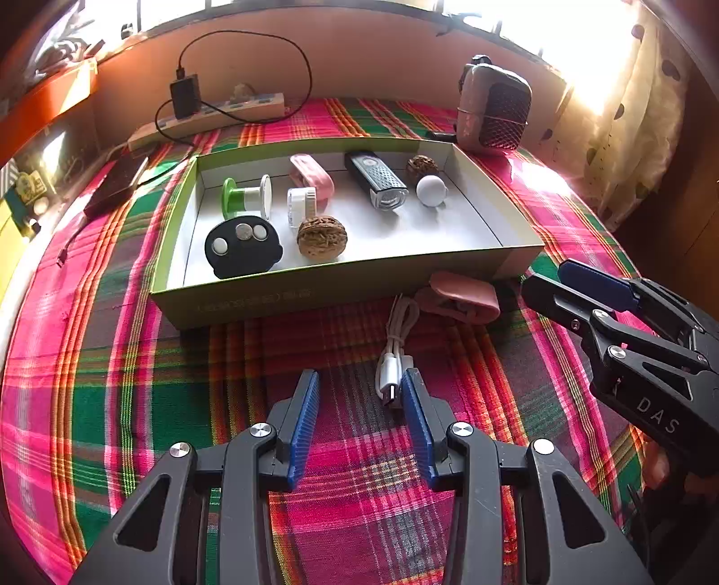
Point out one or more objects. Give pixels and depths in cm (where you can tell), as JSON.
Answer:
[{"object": "white USB cable", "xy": [396, 355]}, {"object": "walnut", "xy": [321, 236], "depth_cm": 15.3}, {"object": "pink clip", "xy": [465, 296], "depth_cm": 14.0}]

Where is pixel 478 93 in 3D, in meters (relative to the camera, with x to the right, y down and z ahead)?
(0.145, -0.257, 0.240)

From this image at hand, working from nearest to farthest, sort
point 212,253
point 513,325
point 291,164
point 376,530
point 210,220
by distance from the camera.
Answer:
point 376,530, point 212,253, point 513,325, point 210,220, point 291,164

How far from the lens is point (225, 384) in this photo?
0.12m

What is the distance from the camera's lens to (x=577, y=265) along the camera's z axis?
133 millimetres

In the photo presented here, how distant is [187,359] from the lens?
127 millimetres

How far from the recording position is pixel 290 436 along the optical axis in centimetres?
7.5

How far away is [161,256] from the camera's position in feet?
0.39

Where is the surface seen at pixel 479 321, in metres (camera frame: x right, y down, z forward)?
(0.071, 0.010, 0.154)

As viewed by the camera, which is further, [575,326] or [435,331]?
[435,331]

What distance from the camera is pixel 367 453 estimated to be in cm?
11.4

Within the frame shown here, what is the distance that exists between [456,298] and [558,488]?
105 millimetres

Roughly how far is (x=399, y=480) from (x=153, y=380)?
0.14 meters

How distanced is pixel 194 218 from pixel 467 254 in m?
0.19

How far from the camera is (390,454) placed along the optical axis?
0.12m

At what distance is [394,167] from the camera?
24.2 cm

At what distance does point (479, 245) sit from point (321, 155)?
153mm
